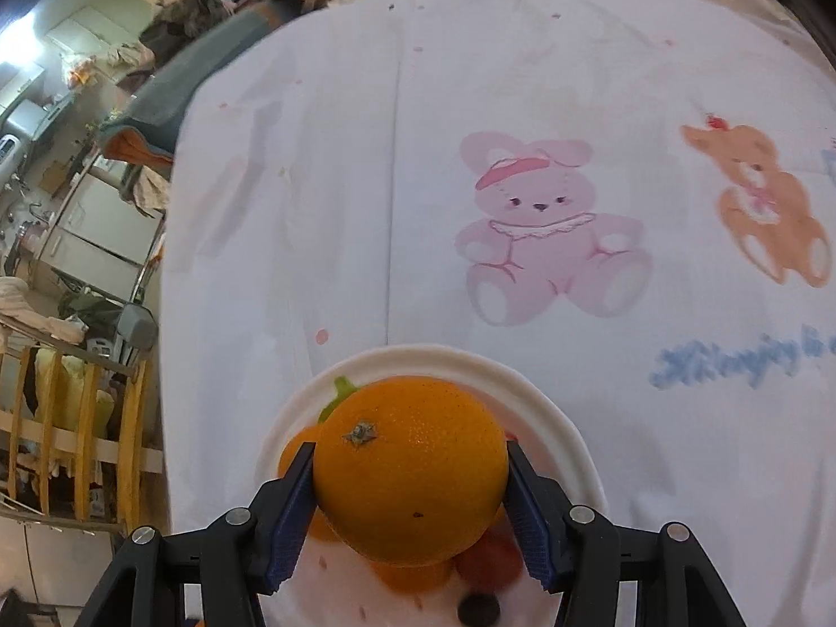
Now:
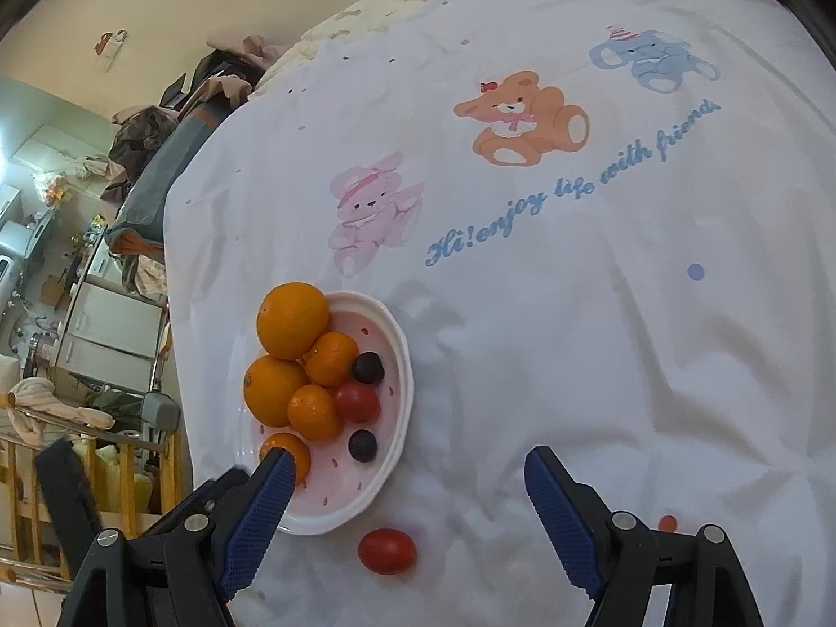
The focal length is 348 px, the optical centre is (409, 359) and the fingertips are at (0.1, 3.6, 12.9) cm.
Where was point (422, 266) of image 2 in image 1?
[645, 383]
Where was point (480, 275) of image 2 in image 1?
[728, 447]
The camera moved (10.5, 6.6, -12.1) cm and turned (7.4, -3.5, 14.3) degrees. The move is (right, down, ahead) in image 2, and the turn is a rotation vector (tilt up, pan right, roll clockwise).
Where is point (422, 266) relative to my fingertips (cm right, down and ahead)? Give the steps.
Same point in image 1: (645, 383)
Lens distortion: too large to triangulate
Estimated depth ~ 24.8 cm
Right of the camera ~ 1.0 cm
Down from the camera ~ -6.8 cm
Offset = (right, down, depth) - fingertips = (1.0, -6.8, 24.8) - (0.1, 3.6, 12.9) = (0.9, -10.4, 11.9) cm
Between the fingers? no
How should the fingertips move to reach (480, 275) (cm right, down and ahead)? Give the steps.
Same point in image 1: (728, 447)
Lens distortion: too large to triangulate
Estimated depth ~ 22.0 cm
Right of the camera ~ 4.7 cm
Down from the camera ~ -5.5 cm
Offset = (right, down, depth) - fingertips = (4.7, -5.5, 22.0) - (0.1, 3.6, 12.9) = (4.6, -9.1, 9.1) cm
Between the fingers? no
